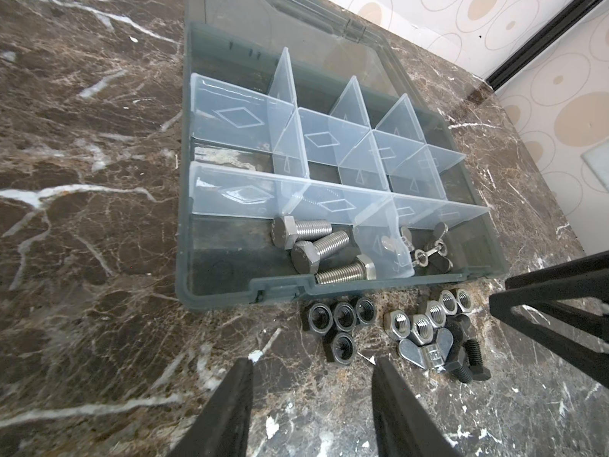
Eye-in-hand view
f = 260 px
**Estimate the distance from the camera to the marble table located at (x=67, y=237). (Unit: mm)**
154

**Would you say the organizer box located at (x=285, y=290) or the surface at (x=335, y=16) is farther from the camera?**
surface at (x=335, y=16)

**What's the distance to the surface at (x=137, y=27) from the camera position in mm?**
234

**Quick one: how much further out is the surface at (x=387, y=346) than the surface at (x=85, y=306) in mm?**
71

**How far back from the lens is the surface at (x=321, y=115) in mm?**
205

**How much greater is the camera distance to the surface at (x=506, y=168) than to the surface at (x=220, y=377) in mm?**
318

